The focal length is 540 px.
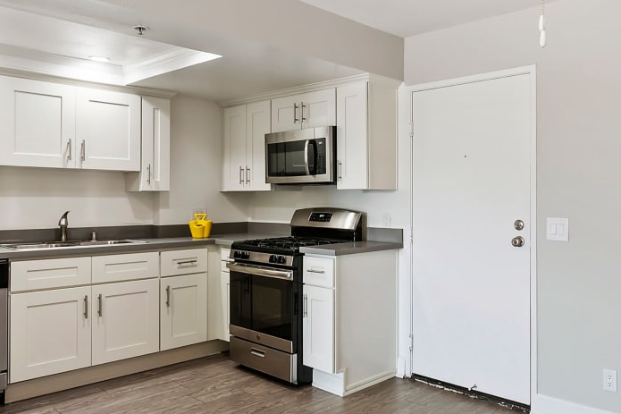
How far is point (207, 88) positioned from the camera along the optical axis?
453 cm

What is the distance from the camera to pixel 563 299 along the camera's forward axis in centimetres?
295

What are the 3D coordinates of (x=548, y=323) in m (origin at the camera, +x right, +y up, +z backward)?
(1.40, -0.69, -3.03)

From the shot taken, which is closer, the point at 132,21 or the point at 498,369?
the point at 132,21

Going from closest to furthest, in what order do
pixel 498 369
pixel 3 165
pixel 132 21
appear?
pixel 132 21 < pixel 498 369 < pixel 3 165

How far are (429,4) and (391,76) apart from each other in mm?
726

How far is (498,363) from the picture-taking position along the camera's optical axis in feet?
10.9

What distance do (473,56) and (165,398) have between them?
2980mm

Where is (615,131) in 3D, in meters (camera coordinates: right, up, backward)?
(1.66, 0.41, -2.71)

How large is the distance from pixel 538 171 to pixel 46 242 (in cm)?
354

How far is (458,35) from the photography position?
3519mm

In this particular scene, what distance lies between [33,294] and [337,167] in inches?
82.5

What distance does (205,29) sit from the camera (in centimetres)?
288

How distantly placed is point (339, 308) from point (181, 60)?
1948 mm

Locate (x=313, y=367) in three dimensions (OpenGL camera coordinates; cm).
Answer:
(4, -106, -370)

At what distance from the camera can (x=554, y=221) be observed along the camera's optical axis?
9.77 ft

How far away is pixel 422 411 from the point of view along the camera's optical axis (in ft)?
10.7

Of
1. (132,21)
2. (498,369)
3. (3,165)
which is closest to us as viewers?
(132,21)

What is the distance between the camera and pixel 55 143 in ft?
13.8

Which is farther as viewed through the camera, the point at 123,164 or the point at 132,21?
the point at 123,164

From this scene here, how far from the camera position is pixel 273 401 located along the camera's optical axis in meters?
3.56

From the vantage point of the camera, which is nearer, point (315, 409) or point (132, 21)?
point (132, 21)

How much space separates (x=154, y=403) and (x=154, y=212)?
179cm
